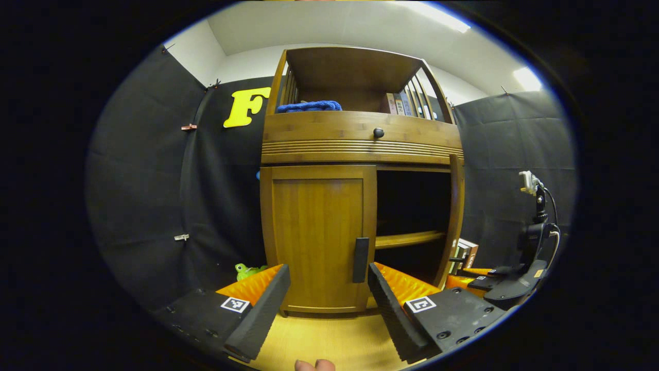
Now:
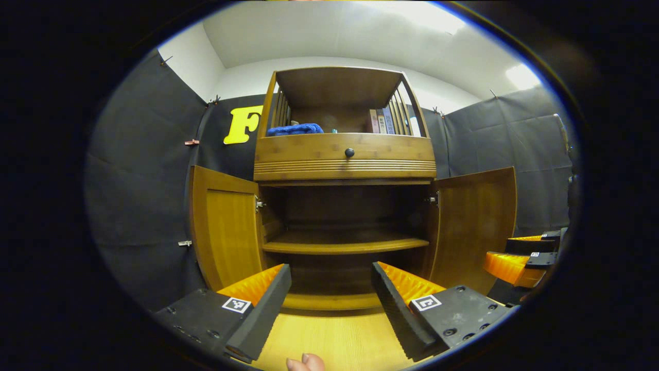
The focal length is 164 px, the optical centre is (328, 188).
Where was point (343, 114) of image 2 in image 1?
[355, 97]
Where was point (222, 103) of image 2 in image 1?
[223, 86]
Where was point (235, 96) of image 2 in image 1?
[237, 79]
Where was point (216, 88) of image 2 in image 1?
[216, 74]
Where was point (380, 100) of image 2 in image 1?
[396, 85]
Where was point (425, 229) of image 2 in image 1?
[446, 220]
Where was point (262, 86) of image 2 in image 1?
[266, 70]
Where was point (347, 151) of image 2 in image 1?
[375, 131]
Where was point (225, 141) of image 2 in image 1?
[225, 124]
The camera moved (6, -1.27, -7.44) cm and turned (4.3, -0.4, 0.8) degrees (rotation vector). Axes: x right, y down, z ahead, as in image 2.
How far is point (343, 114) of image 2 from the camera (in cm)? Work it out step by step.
Same point in image 1: (355, 97)
Lens distortion: too large to triangulate
Depth: about 90.7 cm
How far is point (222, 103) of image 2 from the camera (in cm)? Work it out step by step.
Same point in image 1: (223, 86)
Lens distortion: too large to triangulate
Depth: about 92.9 cm
